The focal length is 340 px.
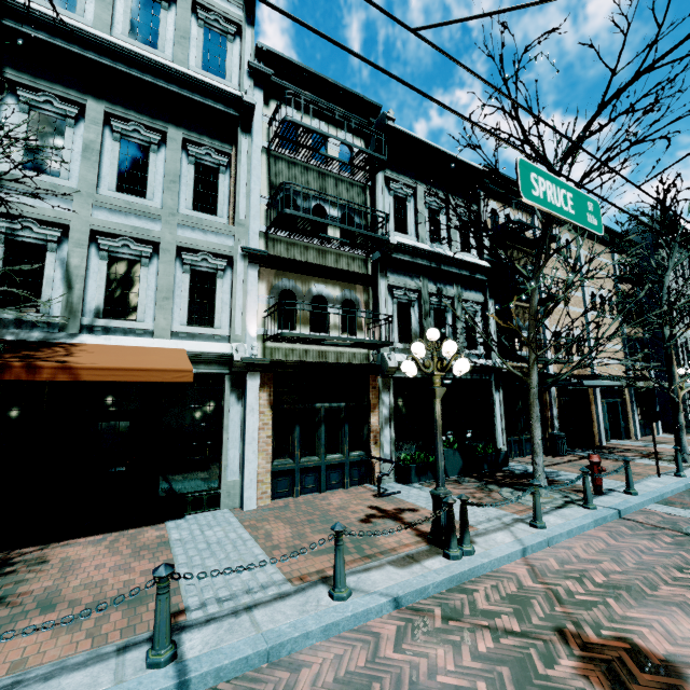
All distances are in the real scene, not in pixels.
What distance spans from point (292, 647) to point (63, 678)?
2054 millimetres

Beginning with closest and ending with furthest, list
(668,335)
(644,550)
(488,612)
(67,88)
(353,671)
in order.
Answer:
(353,671)
(488,612)
(644,550)
(67,88)
(668,335)

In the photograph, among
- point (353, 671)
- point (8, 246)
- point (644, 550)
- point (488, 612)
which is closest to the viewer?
point (353, 671)

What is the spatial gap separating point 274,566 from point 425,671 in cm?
255

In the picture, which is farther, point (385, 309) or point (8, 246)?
point (385, 309)

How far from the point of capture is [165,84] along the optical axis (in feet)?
27.0

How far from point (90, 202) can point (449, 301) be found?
34.3ft

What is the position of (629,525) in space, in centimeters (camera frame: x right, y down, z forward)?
(569, 362, 691)

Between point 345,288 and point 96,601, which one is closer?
point 96,601

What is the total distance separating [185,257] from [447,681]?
852 centimetres

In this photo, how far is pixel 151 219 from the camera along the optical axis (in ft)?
25.6

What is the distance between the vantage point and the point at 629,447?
15883 millimetres

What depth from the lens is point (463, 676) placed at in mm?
3256

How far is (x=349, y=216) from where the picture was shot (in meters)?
11.0

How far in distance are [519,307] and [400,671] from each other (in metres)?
14.3

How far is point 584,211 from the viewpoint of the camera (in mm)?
4121

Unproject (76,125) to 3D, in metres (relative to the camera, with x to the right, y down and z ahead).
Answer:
(-5.98, -4.88, 7.67)

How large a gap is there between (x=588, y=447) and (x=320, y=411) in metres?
14.0

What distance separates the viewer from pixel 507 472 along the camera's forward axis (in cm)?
1113

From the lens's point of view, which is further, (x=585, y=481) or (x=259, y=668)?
(x=585, y=481)

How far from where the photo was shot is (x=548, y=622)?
158 inches

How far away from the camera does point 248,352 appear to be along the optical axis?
8.55 meters

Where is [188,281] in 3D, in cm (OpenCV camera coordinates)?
(-369, -149, 812)
